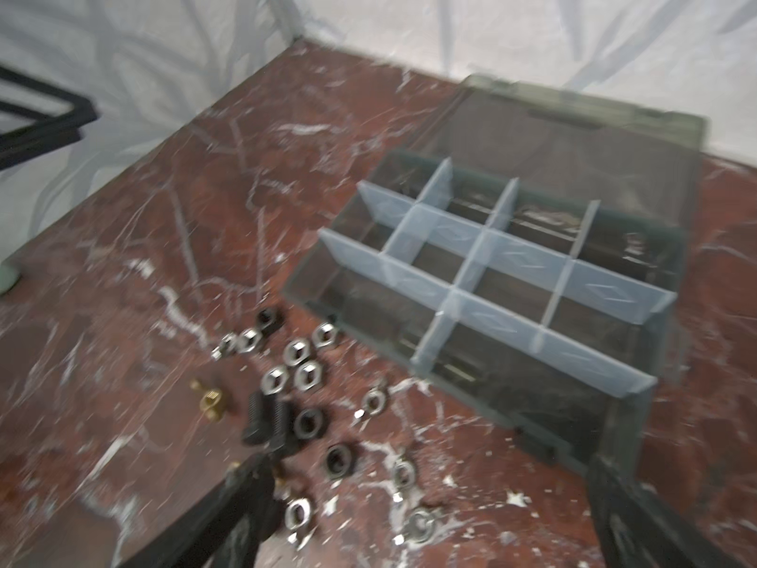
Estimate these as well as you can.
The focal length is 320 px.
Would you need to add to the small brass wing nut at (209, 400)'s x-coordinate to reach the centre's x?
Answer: Yes.
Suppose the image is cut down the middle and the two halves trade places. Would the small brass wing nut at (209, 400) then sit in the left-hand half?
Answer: No.
